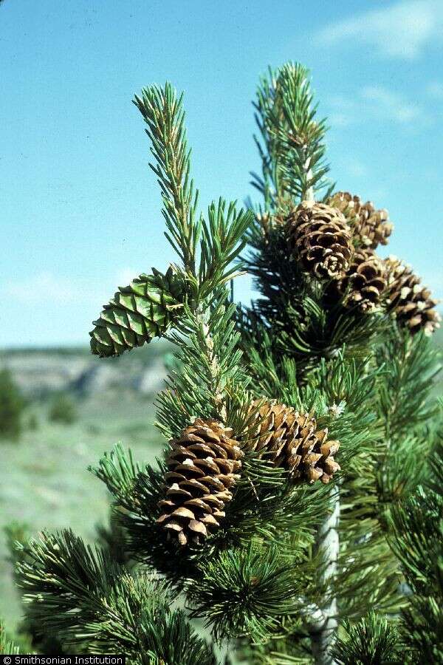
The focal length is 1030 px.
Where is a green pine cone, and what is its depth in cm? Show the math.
Location: (137, 313)
Edges: (92, 352), (179, 278)
Size in pixels = sqrt((179 - 92)^2 + (352 - 278)^2) = 114 px
Real size: about 8.9 cm
Distance from the camera = focal length * real size / size in pixels = 1030 * 8.9 / 114 = 80.4 cm
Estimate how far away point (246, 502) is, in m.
0.839
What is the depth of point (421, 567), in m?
0.736
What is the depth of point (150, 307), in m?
0.816
